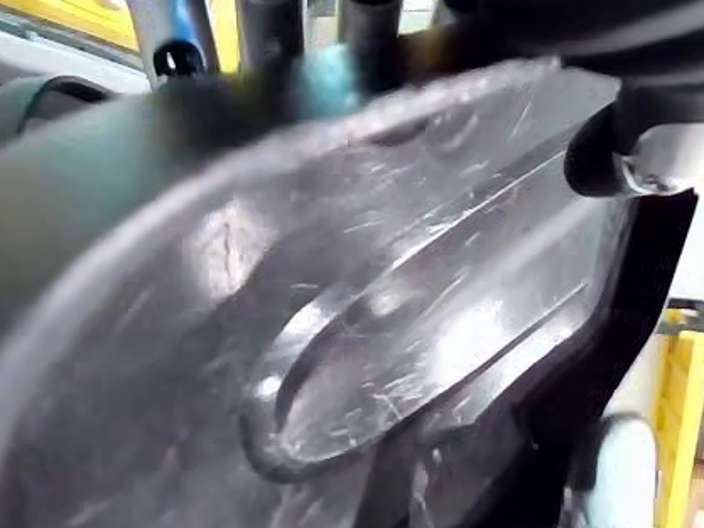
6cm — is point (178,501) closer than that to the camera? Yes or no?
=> no
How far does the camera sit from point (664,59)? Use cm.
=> 5.3cm
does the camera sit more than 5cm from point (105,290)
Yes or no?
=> yes
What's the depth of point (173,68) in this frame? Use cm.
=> 10.1cm
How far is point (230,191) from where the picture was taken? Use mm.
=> 66mm
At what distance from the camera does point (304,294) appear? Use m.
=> 0.105m
